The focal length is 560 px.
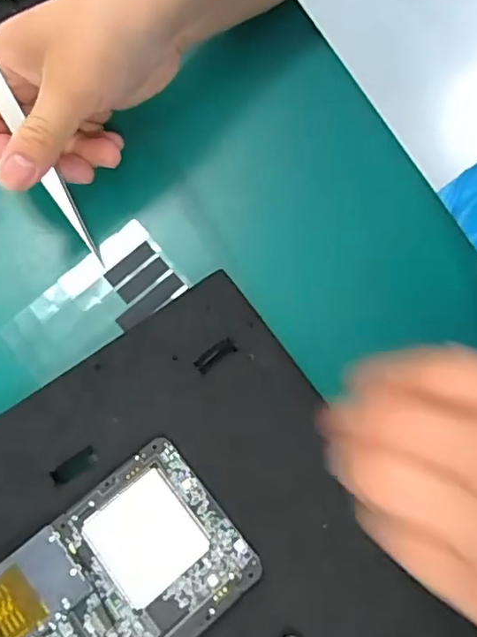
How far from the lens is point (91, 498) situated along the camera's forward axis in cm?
25.0

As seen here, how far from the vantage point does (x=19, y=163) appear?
250mm

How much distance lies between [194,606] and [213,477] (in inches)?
2.02

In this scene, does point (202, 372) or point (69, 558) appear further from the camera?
point (202, 372)

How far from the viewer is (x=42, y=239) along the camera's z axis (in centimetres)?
30.0

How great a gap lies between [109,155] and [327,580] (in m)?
0.221

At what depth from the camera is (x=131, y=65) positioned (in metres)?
0.251

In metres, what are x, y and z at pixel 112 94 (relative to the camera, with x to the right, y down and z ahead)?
(-0.060, -0.106, 0.254)

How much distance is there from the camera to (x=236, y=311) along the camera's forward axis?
0.925 ft

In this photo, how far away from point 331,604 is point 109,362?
143mm

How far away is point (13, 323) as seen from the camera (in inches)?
11.42

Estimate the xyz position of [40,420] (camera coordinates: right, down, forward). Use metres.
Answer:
(-0.094, 0.048, 0.262)

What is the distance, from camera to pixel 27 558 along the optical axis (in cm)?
23.7

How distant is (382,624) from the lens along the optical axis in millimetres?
250

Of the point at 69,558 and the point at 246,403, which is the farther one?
the point at 246,403

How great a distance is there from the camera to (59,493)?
0.251m

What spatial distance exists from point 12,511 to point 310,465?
0.135 meters

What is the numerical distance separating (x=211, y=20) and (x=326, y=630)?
28.5 centimetres

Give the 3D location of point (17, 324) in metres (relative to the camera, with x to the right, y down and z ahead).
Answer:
(-0.117, 0.003, 0.289)

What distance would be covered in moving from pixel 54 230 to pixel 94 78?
92 millimetres
